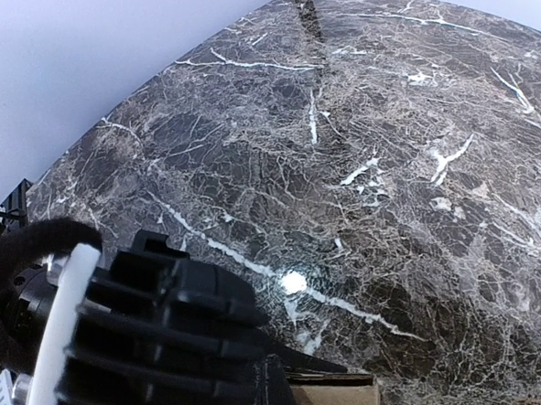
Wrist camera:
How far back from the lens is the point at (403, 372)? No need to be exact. 6 in
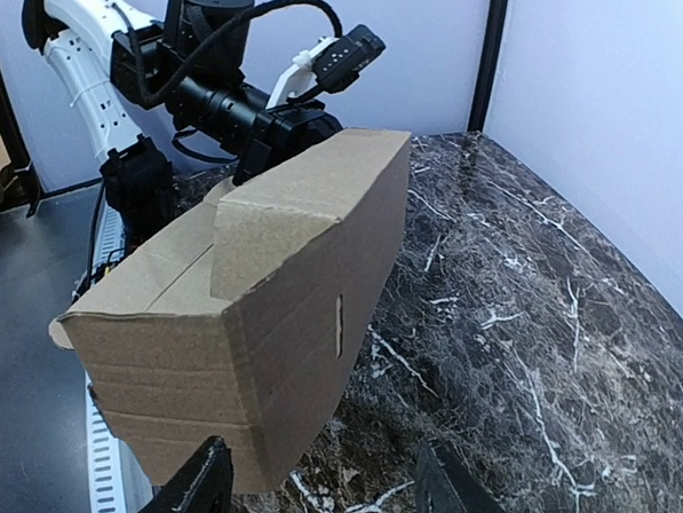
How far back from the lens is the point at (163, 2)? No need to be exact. 20 in
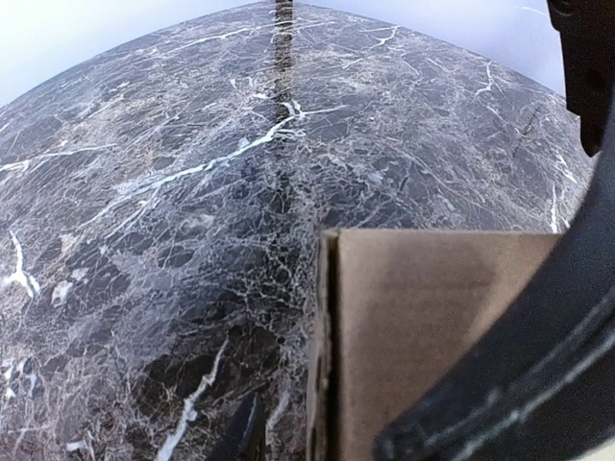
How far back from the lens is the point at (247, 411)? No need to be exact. 3 in
